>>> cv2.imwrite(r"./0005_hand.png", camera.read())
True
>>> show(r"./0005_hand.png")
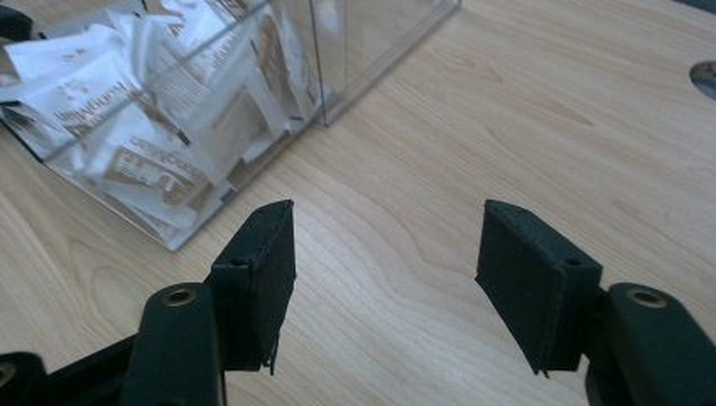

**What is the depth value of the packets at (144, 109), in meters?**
0.182 meters

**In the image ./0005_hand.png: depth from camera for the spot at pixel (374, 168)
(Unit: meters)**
0.243 meters

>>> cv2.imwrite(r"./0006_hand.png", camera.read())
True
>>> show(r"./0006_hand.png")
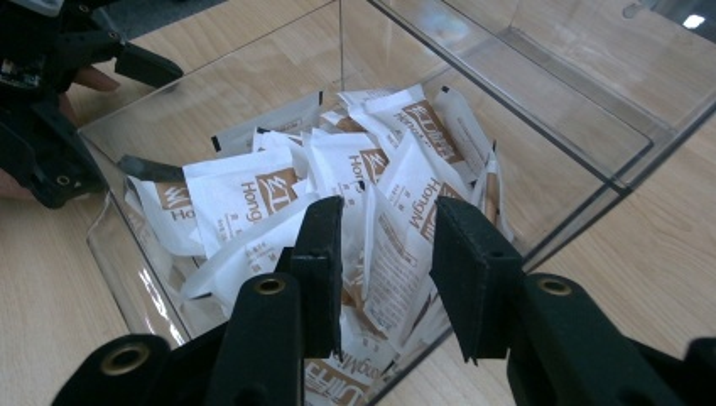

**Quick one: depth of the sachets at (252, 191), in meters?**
0.168 meters

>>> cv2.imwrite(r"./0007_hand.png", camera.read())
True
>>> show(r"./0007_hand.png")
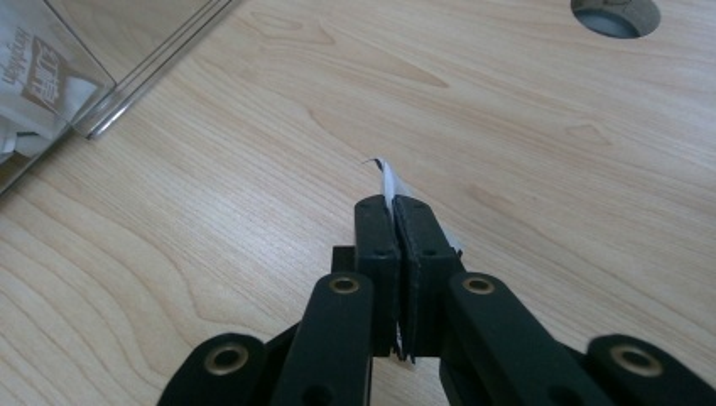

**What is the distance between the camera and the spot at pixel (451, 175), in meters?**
0.173 meters

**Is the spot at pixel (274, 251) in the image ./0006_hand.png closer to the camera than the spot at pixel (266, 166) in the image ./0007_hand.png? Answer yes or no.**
yes

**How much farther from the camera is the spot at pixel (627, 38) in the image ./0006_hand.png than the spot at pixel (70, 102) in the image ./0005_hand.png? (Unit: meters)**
0.101 meters

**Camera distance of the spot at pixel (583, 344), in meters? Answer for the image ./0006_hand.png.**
0.055 meters

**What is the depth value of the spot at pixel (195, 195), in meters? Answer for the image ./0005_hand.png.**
0.202 meters

